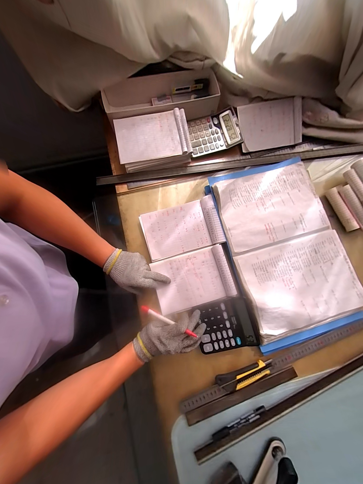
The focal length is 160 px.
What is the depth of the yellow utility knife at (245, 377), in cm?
39.5
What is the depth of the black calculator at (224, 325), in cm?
39.8
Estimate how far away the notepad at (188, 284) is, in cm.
42.3
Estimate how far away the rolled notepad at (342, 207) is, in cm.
49.3
